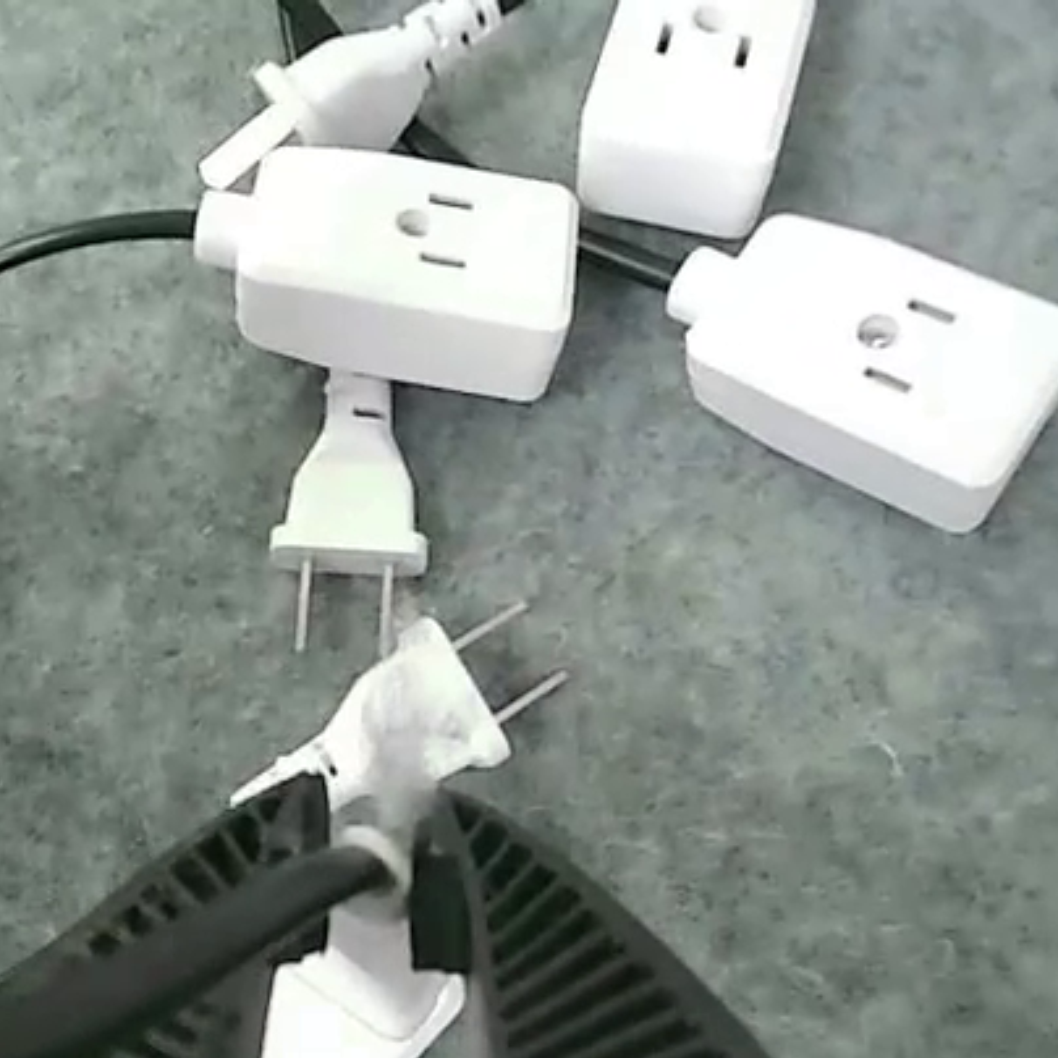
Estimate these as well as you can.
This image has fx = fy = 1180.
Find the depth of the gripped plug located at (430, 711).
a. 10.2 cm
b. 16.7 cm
b
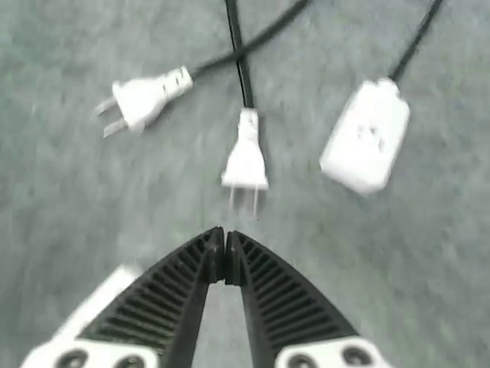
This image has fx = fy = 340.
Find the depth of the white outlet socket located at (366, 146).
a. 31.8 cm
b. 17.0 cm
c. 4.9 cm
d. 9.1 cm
b
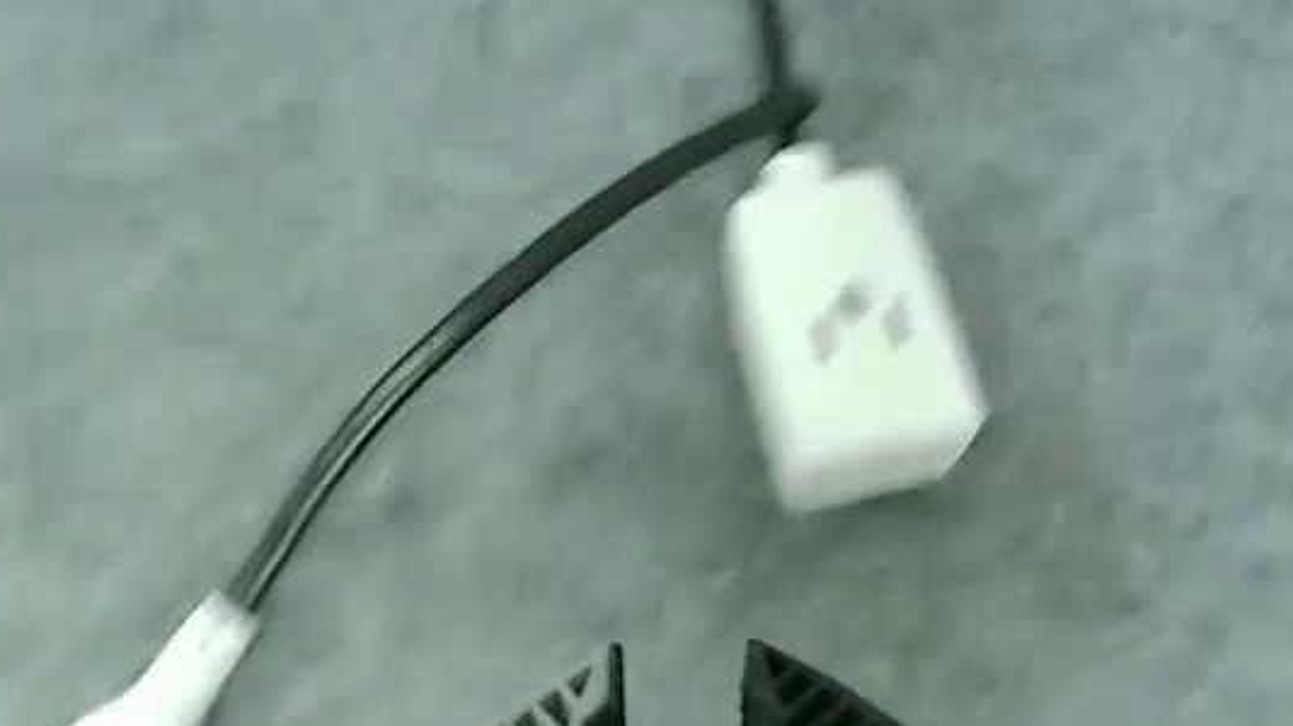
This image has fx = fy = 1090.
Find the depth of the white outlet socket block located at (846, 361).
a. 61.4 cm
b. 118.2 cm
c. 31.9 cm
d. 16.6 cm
d
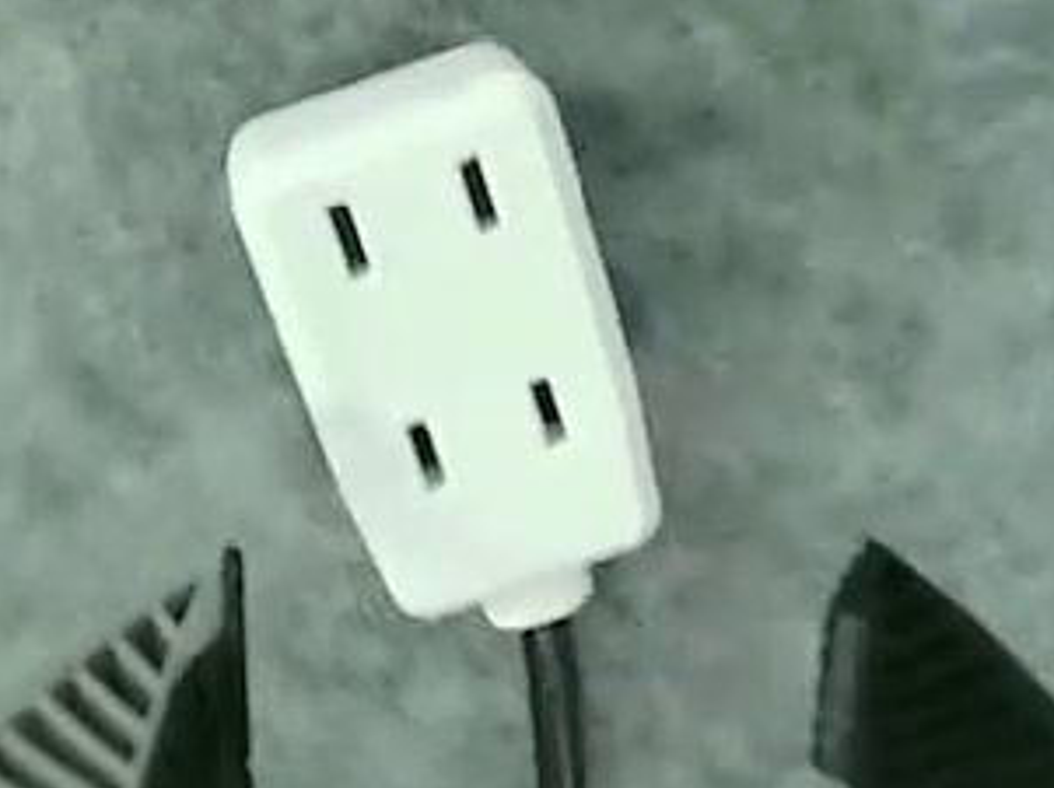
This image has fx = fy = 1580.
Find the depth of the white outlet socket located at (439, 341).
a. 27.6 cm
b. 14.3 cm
b
